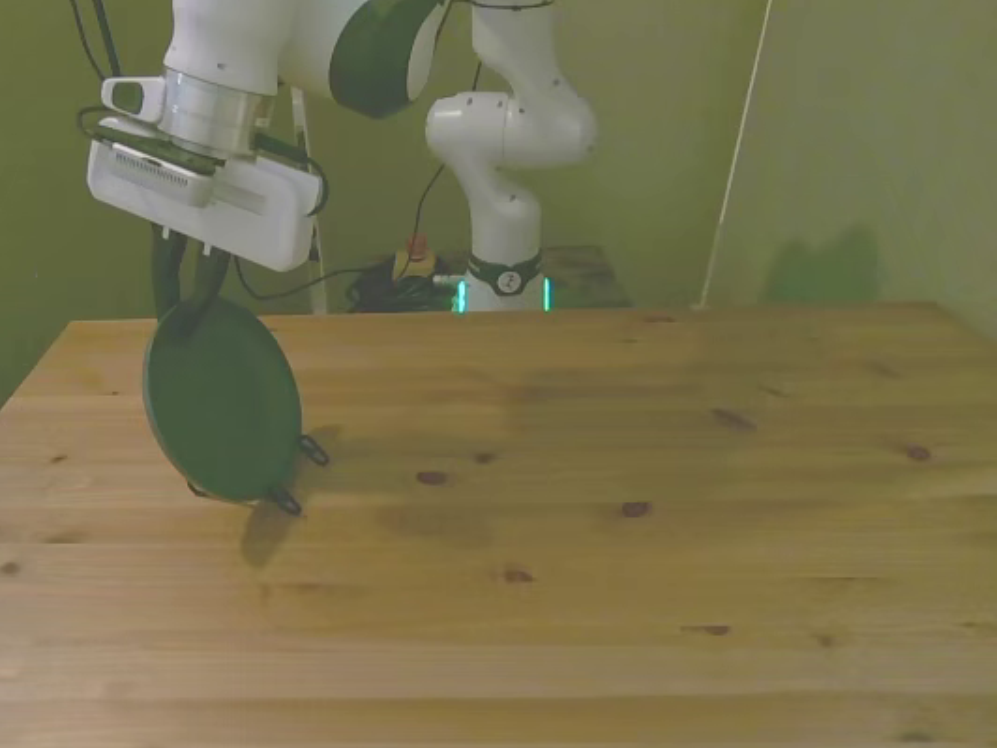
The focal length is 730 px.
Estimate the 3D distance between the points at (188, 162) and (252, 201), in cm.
6.2
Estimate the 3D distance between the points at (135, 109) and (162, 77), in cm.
3.6
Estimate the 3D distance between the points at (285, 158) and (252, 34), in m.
0.090
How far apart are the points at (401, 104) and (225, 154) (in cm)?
14.9
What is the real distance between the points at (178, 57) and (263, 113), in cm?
7.0
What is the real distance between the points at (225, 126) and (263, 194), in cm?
5.6
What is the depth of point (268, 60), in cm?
54.2
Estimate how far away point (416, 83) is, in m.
0.587
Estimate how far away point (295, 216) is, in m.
0.560
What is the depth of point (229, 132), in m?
0.544
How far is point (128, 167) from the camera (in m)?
0.595
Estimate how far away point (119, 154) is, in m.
0.595
